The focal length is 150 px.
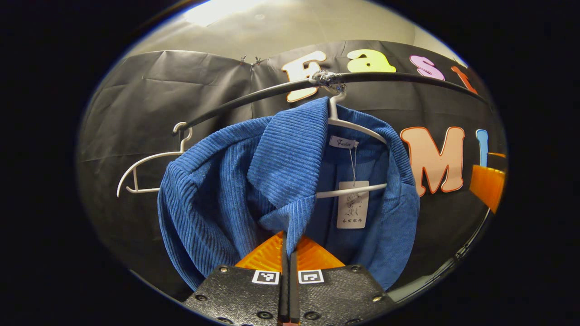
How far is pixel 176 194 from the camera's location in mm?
92

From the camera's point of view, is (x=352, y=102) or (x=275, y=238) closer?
(x=275, y=238)

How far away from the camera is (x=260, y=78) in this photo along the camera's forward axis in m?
0.756

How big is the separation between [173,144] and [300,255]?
57.5 cm

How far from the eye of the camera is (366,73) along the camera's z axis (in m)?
0.140

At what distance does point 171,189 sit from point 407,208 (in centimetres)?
27.4

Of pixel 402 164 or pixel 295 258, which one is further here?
pixel 402 164

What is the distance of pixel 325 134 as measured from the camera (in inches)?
4.71

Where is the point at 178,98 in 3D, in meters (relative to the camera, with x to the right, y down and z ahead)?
(-0.473, -0.323, 0.419)

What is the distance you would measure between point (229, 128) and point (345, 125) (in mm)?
130

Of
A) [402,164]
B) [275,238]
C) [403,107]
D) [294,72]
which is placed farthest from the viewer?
[294,72]

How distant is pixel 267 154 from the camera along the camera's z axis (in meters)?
0.119

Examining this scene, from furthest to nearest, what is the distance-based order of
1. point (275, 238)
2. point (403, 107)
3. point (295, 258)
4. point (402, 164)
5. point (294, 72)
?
point (294, 72) > point (403, 107) > point (402, 164) > point (275, 238) > point (295, 258)

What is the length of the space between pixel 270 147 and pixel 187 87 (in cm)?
67.7

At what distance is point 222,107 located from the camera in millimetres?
227

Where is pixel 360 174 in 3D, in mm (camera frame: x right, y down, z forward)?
(103, 16, 193)

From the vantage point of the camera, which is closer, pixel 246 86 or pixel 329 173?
pixel 329 173

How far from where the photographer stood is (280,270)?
6.9 centimetres

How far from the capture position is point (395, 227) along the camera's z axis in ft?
0.476

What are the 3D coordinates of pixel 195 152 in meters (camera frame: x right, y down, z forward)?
(-0.083, -0.013, 0.108)

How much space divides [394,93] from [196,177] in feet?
2.191

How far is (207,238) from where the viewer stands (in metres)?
0.093

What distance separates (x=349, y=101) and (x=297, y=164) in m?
0.541
